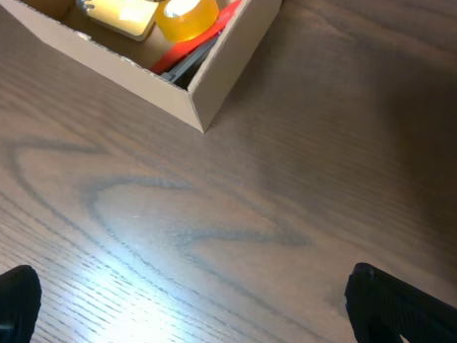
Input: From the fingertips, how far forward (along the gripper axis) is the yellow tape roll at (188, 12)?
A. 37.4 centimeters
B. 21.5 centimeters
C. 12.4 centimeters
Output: B.
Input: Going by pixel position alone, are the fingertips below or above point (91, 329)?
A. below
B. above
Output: B.
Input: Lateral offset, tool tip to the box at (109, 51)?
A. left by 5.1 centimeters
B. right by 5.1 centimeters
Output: A.
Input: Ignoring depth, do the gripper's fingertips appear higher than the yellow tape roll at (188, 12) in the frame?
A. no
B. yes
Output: A.
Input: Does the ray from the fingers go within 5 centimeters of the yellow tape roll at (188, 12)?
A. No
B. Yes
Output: A.
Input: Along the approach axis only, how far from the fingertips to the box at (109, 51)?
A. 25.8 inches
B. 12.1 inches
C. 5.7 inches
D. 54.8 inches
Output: C.
